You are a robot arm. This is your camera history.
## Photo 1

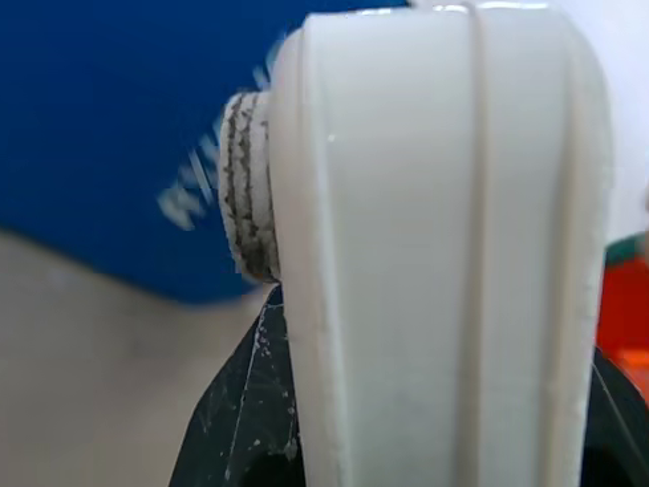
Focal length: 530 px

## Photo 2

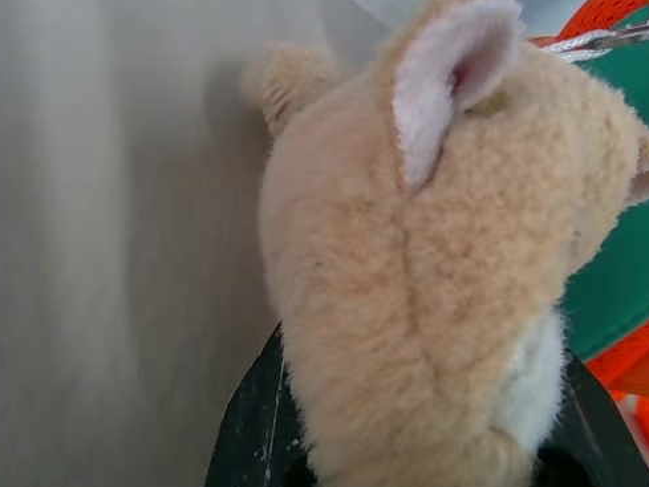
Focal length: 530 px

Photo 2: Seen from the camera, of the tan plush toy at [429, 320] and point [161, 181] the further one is point [161, 181].
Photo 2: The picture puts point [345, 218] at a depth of 5.7 centimeters.
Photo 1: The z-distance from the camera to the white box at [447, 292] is 5.7 centimeters.
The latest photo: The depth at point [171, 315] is 9.5 centimeters.
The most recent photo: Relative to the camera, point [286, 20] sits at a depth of 16.6 centimeters.
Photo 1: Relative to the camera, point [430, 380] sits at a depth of 5.6 centimeters.
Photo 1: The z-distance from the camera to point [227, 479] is 5.7 centimeters.
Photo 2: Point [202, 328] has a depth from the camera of 9.7 centimeters.
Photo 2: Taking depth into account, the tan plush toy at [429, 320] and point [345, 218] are 1.4 centimeters apart.
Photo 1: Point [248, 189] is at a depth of 6.5 centimeters.
